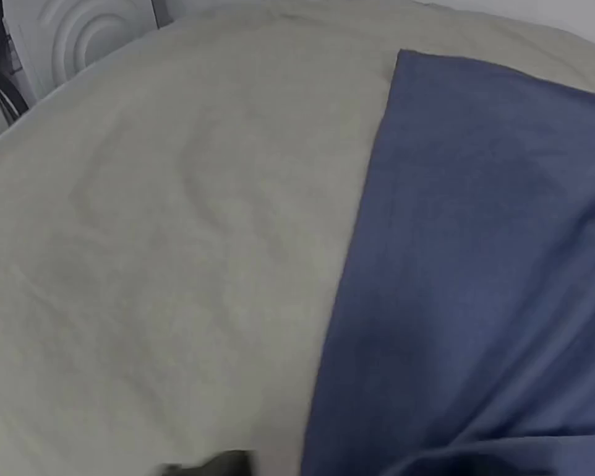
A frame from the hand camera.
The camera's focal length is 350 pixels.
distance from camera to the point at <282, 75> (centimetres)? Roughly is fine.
37 centimetres
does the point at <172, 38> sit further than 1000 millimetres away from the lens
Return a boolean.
false
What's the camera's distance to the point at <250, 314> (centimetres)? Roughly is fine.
16 centimetres
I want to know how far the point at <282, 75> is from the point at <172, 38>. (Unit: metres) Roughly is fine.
0.48 metres
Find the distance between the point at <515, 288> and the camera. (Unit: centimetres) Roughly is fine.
15 centimetres
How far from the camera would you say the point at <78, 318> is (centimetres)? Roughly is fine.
18 centimetres
